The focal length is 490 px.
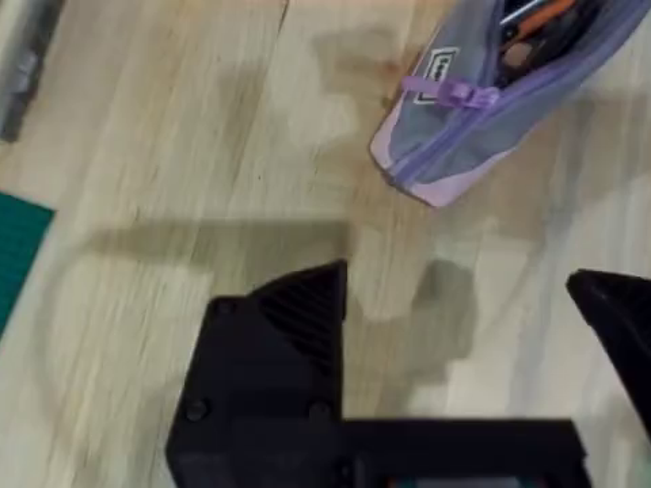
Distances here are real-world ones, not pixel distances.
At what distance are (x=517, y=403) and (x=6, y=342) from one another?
13.58 inches

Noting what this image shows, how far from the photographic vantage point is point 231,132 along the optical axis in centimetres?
34.7

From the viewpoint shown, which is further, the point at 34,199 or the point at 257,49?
the point at 257,49

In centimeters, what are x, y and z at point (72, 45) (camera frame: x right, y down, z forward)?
(-16.9, -13.3, 34.1)

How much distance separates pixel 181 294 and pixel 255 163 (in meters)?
0.102

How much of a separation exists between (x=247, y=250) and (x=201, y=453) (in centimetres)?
24.1

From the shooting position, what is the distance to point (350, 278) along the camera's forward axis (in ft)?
1.139

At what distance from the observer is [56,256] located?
324mm

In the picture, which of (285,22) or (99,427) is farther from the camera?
(285,22)

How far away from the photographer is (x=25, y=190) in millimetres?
327

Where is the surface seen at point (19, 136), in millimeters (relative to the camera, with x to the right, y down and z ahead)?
(-197, -70, 330)

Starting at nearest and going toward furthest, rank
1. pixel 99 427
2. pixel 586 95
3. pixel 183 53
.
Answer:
pixel 99 427 < pixel 183 53 < pixel 586 95

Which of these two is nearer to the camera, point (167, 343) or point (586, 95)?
point (167, 343)

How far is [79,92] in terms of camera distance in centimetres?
33.8

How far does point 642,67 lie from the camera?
1.303 feet

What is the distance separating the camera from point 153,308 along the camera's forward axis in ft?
1.075

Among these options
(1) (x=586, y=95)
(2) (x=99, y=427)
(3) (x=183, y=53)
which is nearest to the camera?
(2) (x=99, y=427)

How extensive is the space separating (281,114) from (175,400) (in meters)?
0.206

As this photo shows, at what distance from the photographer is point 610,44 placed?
29.0cm

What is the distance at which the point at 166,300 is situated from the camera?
0.329 m

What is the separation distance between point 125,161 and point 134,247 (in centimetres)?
5.8

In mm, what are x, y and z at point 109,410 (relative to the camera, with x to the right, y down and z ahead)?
(-136, 105, 317)

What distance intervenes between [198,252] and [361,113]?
0.501ft
